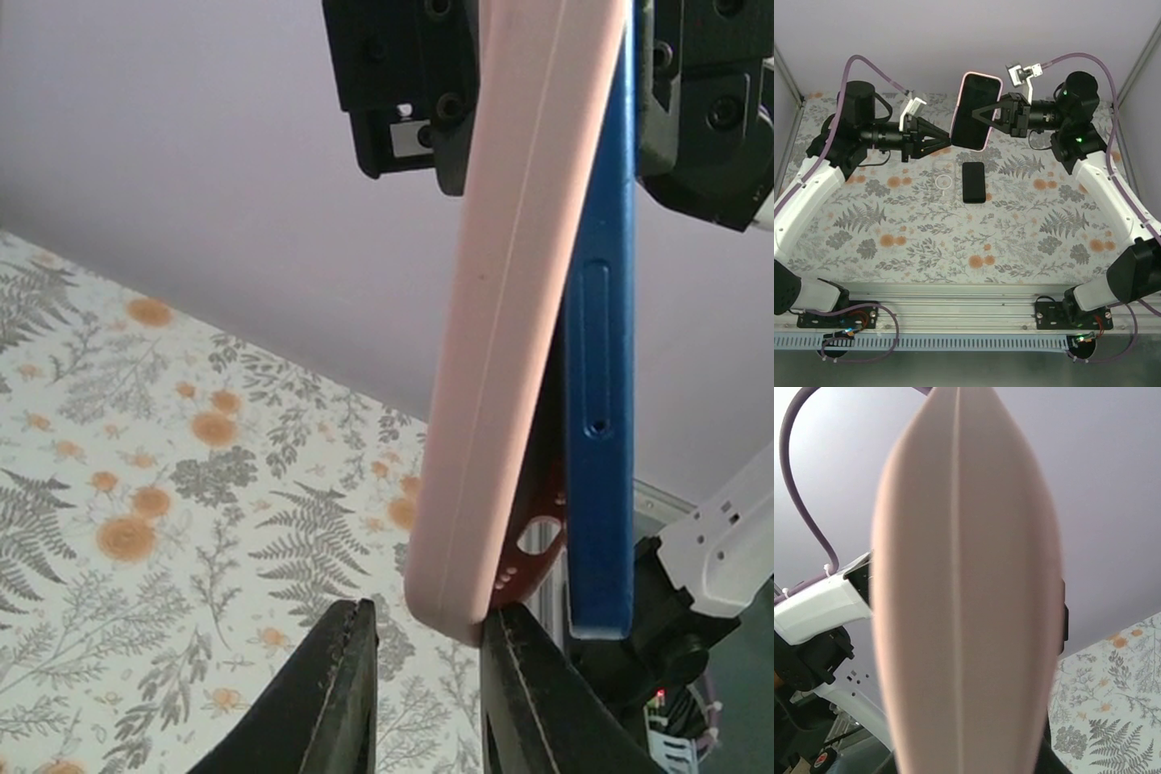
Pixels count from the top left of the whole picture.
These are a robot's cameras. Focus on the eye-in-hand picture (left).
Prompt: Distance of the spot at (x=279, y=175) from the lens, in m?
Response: Somewhere near 0.722 m.

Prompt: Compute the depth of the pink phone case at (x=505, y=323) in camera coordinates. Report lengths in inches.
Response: 2.8 in or so.

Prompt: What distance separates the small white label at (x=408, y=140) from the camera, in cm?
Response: Around 18.3 cm.

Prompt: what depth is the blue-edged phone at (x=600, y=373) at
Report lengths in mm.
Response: It's 77 mm away.

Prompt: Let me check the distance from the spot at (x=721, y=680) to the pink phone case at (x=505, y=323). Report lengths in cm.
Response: Roughly 71.1 cm.

